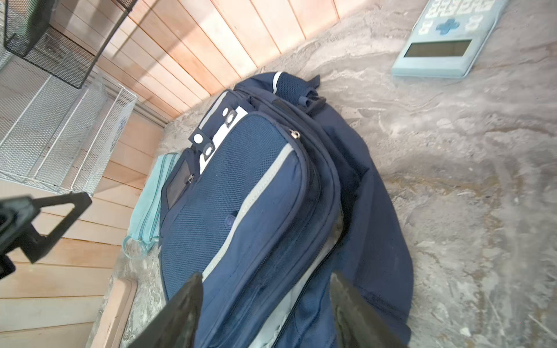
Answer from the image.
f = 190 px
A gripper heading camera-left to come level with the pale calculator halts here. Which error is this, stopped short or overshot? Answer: overshot
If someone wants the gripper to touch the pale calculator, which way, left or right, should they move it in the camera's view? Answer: right
